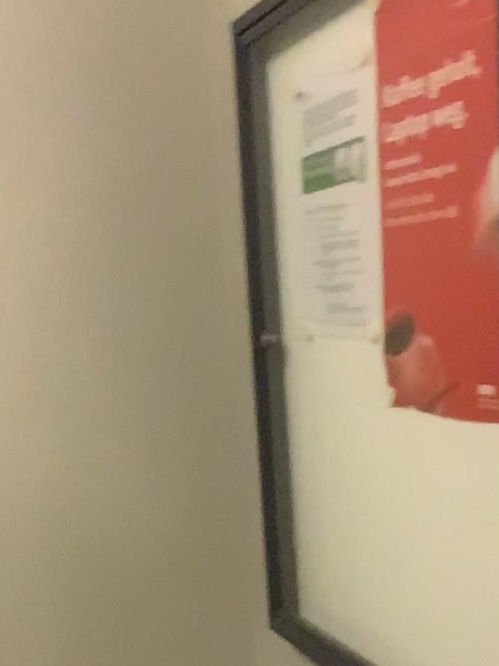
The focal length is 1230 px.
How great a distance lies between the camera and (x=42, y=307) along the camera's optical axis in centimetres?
248

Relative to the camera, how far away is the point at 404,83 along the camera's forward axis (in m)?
1.77

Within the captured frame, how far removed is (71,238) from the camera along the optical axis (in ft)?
8.19

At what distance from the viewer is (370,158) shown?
188 cm

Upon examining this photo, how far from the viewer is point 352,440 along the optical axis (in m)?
2.02

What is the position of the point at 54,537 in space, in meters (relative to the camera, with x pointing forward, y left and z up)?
(2.49, 0.40, -0.42)

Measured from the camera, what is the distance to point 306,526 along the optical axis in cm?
226

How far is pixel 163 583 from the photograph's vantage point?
2.56 meters

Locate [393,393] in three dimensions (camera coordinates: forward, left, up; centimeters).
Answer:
(187, -21, -9)

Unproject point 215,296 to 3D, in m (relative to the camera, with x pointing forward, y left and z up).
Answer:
(2.59, 0.07, 0.08)

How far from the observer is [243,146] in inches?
91.5

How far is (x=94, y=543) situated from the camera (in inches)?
99.0
